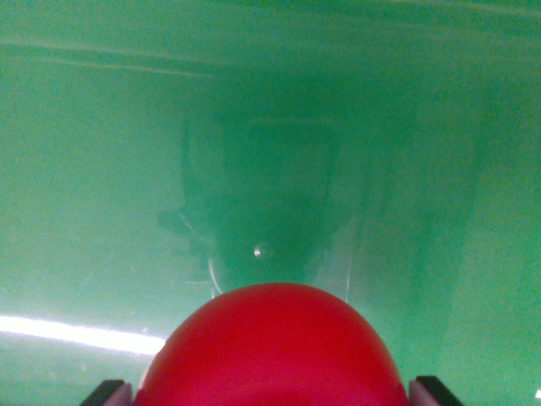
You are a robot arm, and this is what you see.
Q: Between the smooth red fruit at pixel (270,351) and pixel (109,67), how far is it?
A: The smooth red fruit at pixel (270,351) lies at a distance from pixel (109,67) of about 14.7 cm.
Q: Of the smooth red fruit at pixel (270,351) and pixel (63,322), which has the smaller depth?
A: From the camera's viewpoint, the closer of the smooth red fruit at pixel (270,351) and pixel (63,322) is the smooth red fruit at pixel (270,351).
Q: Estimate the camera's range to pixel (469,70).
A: The distance from the camera to pixel (469,70) is 22.6 cm.
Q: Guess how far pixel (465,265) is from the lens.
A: Along the camera's viewing axis, pixel (465,265) is 24.1 cm out.
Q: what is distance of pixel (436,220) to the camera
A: The distance between the lens and pixel (436,220) is 23.6 cm.
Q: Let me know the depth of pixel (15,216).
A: The depth at pixel (15,216) is 22.8 cm.
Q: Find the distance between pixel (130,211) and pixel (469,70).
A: The distance from pixel (130,211) to pixel (469,70) is 16.1 cm.
